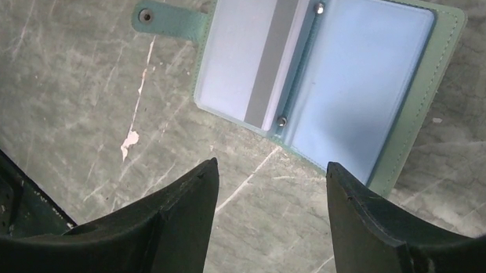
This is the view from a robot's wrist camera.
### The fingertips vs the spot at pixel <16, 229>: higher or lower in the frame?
higher

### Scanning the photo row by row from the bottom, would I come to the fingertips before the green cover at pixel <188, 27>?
yes

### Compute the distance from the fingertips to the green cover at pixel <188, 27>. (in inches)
approximately 5.5 in

